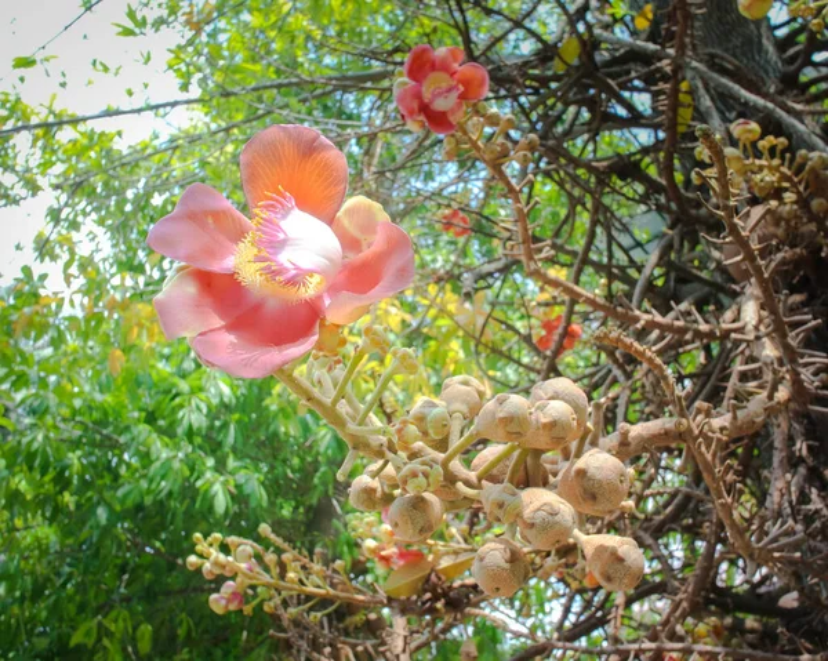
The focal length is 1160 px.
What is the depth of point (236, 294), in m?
0.449
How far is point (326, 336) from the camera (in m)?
0.440
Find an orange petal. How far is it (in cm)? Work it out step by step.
Position in the image: (296, 170)
Endpoints: (243, 149), (347, 188)
Span in the image = sqrt((347 - 243)^2 + (188 - 149)^2) = 111 px
Actual span: about 4.4 cm
Depth = focal length * actual span / span in the image = 1160 * 4.4 / 111 = 46.0 cm
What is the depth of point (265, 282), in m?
0.440
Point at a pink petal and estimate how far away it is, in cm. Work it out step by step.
Position in the image: (261, 338)
Endpoints: (200, 358), (318, 319)
Span in the image = sqrt((318 - 200)^2 + (358 - 319)^2) = 124 px
Actual span: about 4.6 cm
Depth = focal length * actual span / span in the image = 1160 * 4.6 / 124 = 43.0 cm
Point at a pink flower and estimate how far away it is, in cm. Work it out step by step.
Position in the image: (275, 255)
Endpoints: (167, 336), (363, 198)
Span in the image = sqrt((363 - 167)^2 + (336 - 198)^2) = 240 px
Actual span: about 9.2 cm
Depth = focal length * actual span / span in the image = 1160 * 9.2 / 240 = 44.5 cm
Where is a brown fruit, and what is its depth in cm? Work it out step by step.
Position in the image: (595, 483)
Endpoints: (558, 487), (628, 479)
Span in the image = sqrt((628 - 558)^2 + (487 - 479)^2) = 70 px
Actual span: about 2.4 cm
Depth = focal length * actual span / span in the image = 1160 * 2.4 / 70 = 39.8 cm
